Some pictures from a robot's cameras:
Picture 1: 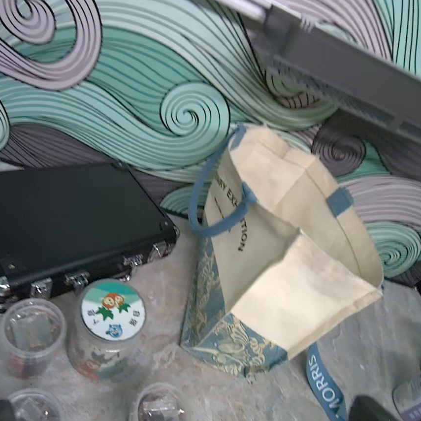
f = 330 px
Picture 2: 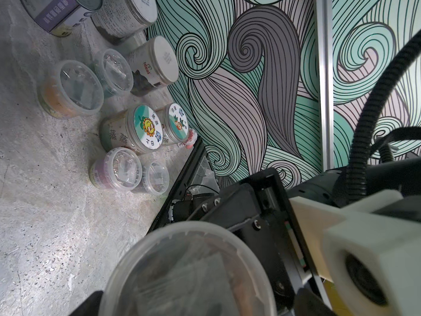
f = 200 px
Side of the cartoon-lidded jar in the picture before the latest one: left.
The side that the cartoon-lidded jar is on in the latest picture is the left.
